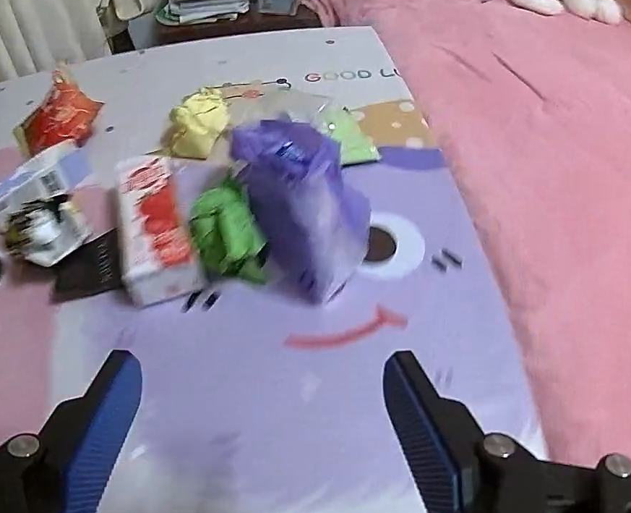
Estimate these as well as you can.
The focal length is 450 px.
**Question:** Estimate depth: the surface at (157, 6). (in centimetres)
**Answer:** I'd estimate 123.3 centimetres.

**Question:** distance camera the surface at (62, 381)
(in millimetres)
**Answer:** Maybe 325 millimetres.

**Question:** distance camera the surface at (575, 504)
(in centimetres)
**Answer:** Close to 7.3 centimetres.

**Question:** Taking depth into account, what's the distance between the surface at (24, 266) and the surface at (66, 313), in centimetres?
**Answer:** It's about 9.2 centimetres.

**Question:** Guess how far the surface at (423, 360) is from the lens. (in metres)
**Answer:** Close to 0.338 metres.

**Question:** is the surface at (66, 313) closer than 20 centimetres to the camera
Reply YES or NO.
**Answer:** NO

